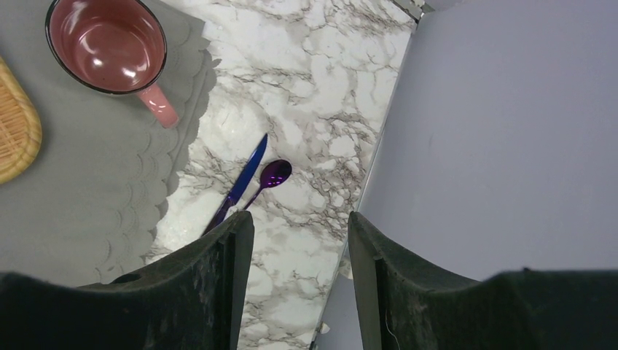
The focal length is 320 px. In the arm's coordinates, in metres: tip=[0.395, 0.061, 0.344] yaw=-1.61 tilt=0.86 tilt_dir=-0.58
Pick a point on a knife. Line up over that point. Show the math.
Knife: at (248, 173)
Where the gripper would land: (183, 156)
Gap right in the image ≈ 0.089 m
Gap up in the image ≈ -0.031 m
Image right, in the arm's axes = (cos(yaw), sin(yaw)) = (cos(-1.61), sin(-1.61)) = (-0.039, -0.999)
Image up, in the arm's axes = (-sin(yaw), cos(yaw)) = (0.999, -0.039)
Move = gap right · image right + gap up · image up = 0.089 · (-0.039, -0.999) + (-0.031) · (0.999, -0.039) = (-0.034, -0.088) m
New position = tip + move = (0.395, 0.061) + (-0.034, -0.088) = (0.361, -0.027) m
Distance to move = √((-0.034)² + (-0.088)²) = 0.094 m
Lined up already (within 0.02 m)? 0.094 ≥ 0.02, so no
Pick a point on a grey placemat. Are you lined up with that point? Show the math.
Grey placemat: at (80, 204)
Where the gripper would land: (183, 156)
Gap right in the image ≈ -0.120 m
Gap up in the image ≈ -0.049 m
Image right, in the arm's axes = (cos(yaw), sin(yaw)) = (cos(-1.61), sin(-1.61)) = (-0.039, -0.999)
Image up, in the arm's axes = (-sin(yaw), cos(yaw)) = (0.999, -0.039)
Move = gap right · image right + gap up · image up = -0.120 · (-0.039, -0.999) + (-0.049) · (0.999, -0.039) = (-0.044, 0.122) m
New position = tip + move = (0.395, 0.061) + (-0.044, 0.122) = (0.351, 0.183) m
Distance to move = √((-0.044)² + 0.122²) = 0.130 m
Lined up (within 0.02 m)? 0.130 ≥ 0.02, so no
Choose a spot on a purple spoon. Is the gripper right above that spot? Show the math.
Purple spoon: at (275, 174)
Where the gripper would land: (183, 156)
Gap right in the image ≈ 0.126 m
Gap up in the image ≈ -0.033 m
Image right, in the arm's axes = (cos(yaw), sin(yaw)) = (cos(-1.61), sin(-1.61)) = (-0.039, -0.999)
Image up, in the arm's axes = (-sin(yaw), cos(yaw)) = (0.999, -0.039)
Move = gap right · image right + gap up · image up = 0.126 · (-0.039, -0.999) + (-0.033) · (0.999, -0.039) = (-0.038, -0.125) m
New position = tip + move = (0.395, 0.061) + (-0.038, -0.125) = (0.357, -0.064) m
Distance to move = √((-0.038)² + (-0.125)²) = 0.131 m
Lined up (within 0.02 m)? 0.131 ≥ 0.02, so no
